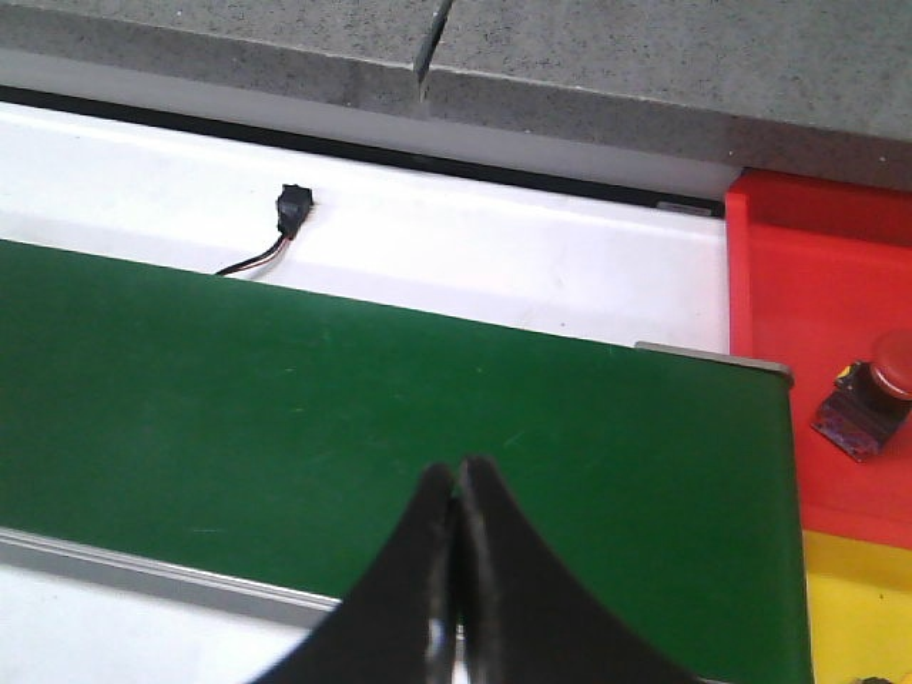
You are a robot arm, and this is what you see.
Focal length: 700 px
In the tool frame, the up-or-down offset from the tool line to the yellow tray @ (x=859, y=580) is 176 mm down.
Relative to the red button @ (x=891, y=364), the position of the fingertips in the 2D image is lower.
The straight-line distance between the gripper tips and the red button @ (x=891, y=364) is 318 mm.
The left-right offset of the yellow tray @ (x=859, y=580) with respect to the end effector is 203 mm to the right.
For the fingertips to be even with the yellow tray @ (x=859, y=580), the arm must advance 195 mm.
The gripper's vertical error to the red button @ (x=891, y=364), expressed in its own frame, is 70 mm down.
